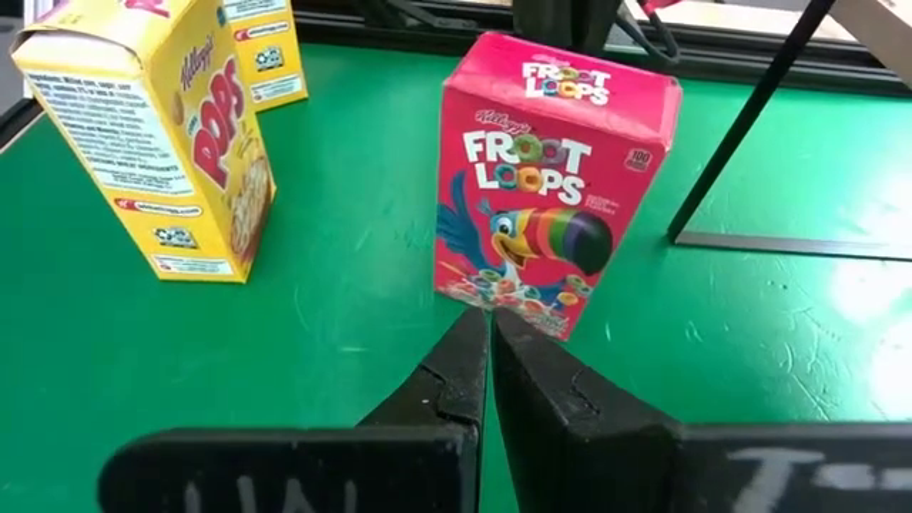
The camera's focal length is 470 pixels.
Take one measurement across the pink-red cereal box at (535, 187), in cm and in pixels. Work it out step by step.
Real span ≈ 7.0 cm
Edges: (441, 164), (634, 212)
Span in the image = √((634 - 441)² + (212 - 164)²) = 199 px
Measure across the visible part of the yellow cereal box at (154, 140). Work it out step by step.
Real span ≈ 7.5 cm
Edges: (94, 182), (241, 82)
Span in the image = √((241 - 94)² + (182 - 82)²) = 178 px
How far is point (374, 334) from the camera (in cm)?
22.3
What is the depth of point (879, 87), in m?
0.409
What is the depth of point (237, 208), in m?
0.218
